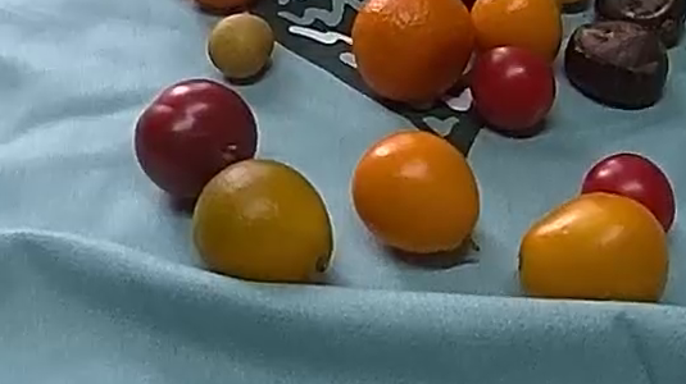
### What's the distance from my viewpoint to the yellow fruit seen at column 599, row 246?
202 millimeters

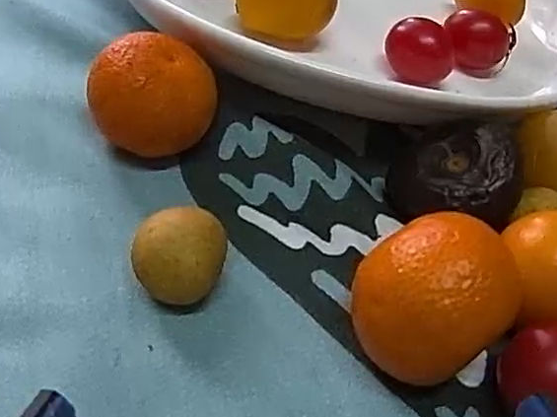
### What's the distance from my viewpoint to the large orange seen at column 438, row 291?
140 millimeters

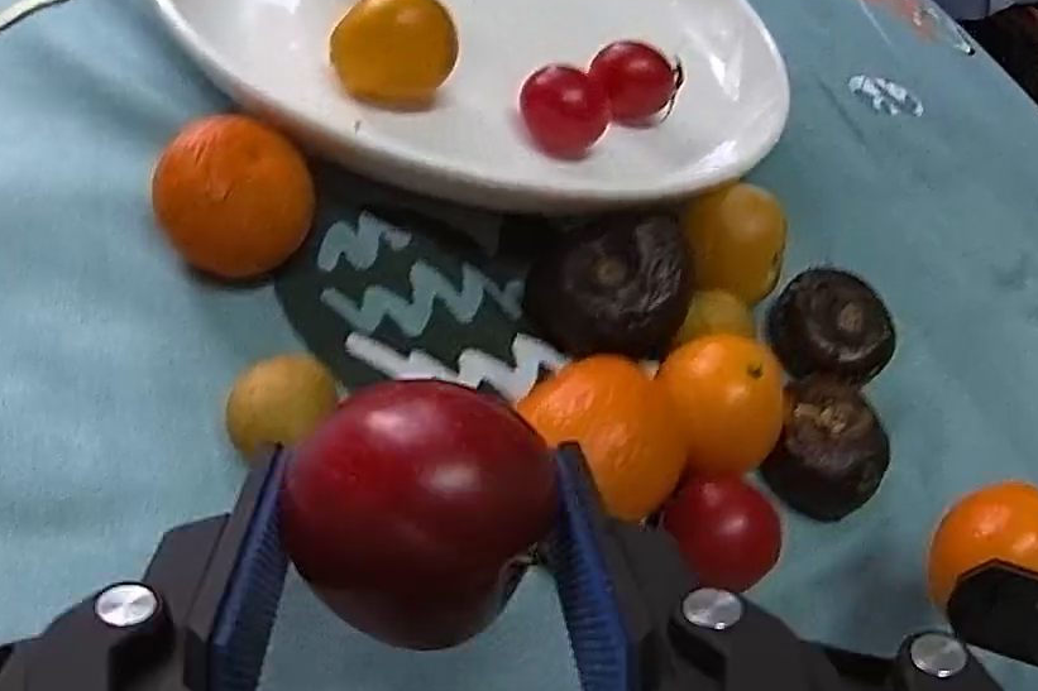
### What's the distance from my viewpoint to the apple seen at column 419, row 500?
94 millimeters

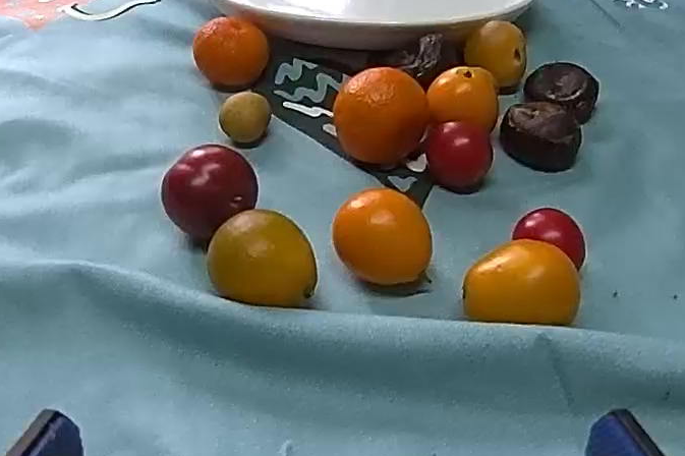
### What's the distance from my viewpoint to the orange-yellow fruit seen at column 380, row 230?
229 millimeters

